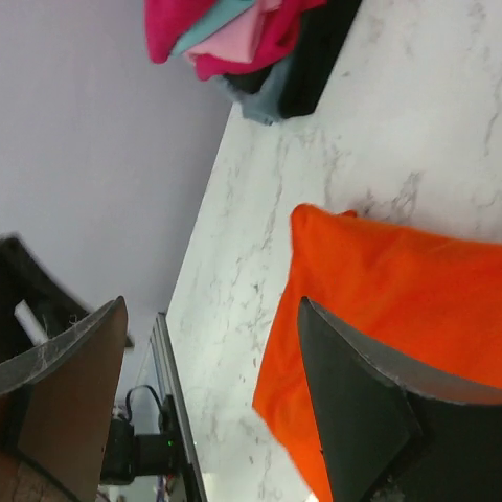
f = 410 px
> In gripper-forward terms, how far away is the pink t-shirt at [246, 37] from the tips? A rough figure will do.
0.34 m
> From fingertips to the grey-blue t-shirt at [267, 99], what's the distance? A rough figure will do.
0.36 m
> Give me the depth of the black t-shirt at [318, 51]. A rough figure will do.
0.40 m
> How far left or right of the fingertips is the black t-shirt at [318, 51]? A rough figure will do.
right: 0.11 m
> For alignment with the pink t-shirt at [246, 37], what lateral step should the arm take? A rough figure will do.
right: 0.03 m
